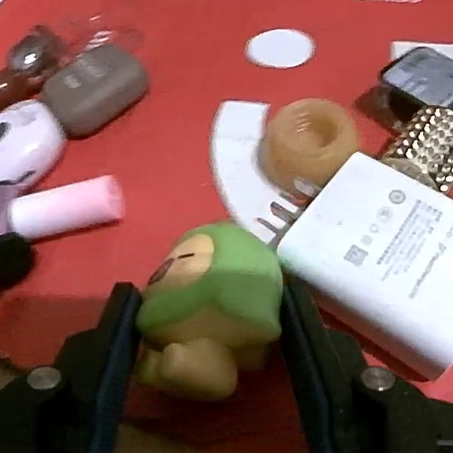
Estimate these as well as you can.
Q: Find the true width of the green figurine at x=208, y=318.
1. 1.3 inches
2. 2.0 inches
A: 1.
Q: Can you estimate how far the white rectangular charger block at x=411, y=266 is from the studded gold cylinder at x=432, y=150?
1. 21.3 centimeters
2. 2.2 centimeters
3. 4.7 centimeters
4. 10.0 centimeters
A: 3.
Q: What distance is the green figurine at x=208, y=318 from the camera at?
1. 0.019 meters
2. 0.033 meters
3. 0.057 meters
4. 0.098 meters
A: 4.
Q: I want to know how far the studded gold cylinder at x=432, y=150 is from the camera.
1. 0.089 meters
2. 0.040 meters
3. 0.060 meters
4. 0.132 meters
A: 4.
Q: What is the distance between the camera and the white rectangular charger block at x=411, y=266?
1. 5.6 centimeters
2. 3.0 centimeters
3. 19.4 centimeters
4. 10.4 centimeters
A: 4.
